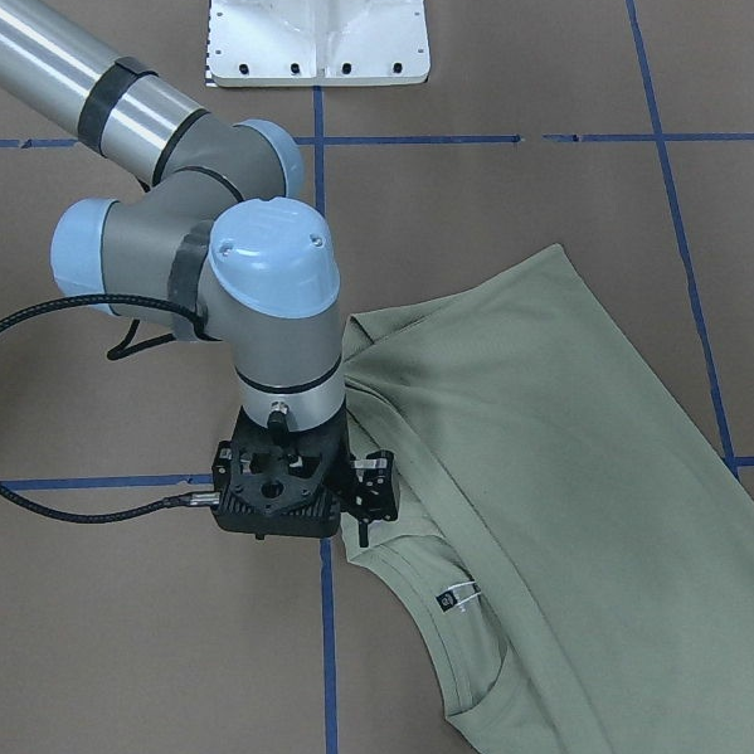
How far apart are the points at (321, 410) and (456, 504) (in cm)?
26.2
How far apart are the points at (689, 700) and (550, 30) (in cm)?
78.3
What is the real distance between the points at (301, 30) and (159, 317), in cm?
59.1
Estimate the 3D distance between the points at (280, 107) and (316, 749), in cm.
68.8
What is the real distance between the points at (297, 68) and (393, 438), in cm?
47.0
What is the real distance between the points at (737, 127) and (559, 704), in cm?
69.4
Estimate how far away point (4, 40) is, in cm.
64.7
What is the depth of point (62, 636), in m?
0.761
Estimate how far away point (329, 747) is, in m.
0.733
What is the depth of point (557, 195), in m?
0.979
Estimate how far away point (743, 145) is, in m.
1.021
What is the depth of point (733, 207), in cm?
99.1
